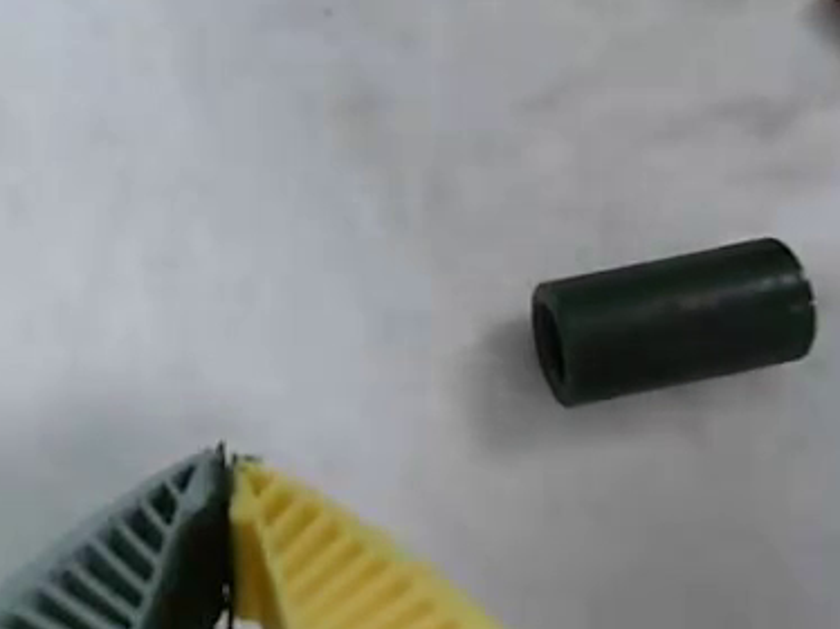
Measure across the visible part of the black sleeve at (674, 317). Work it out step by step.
Real span ≈ 1.8 cm
Opposite edges: (662, 258), (688, 384)
Span in the image = √((688 − 662)² + (384 − 258)²) = 129 px
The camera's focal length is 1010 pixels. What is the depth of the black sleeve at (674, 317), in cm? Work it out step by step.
Distance = focal length × real span / span in the image = 1010 × 1.8 / 129 = 14.1 cm
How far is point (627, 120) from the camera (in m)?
0.160
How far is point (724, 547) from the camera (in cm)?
14.3
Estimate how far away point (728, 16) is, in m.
0.164
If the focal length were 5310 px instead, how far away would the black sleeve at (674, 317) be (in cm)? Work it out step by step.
Distance = focal length × real span / span in the image = 5310 × 1.8 / 129 = 74.1 cm
